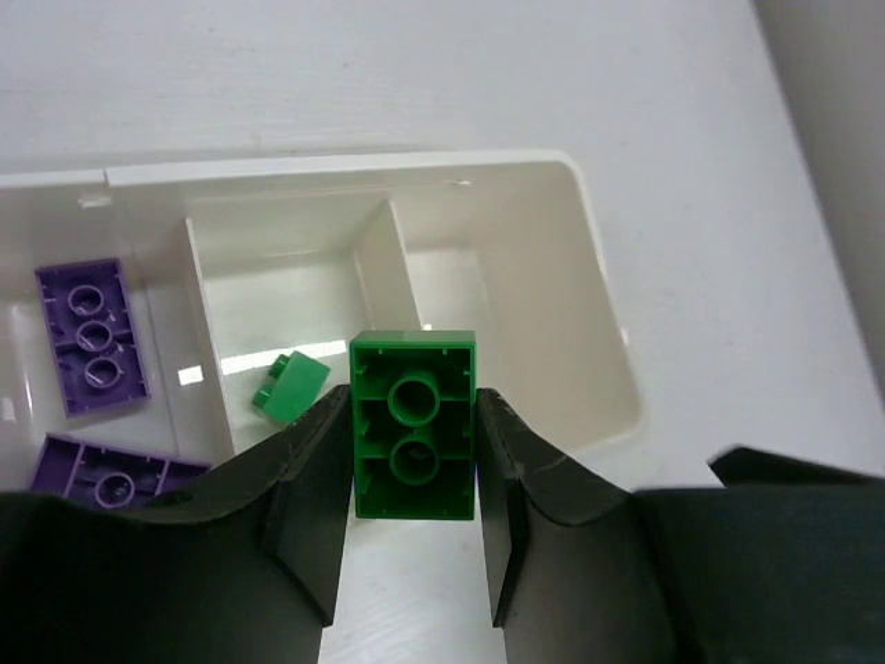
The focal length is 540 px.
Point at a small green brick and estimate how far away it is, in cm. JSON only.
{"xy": [295, 388], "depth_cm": 24.2}
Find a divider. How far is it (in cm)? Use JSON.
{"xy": [385, 264], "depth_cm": 26.3}
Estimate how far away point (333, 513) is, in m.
0.110
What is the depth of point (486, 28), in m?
0.377
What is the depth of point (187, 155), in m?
0.278
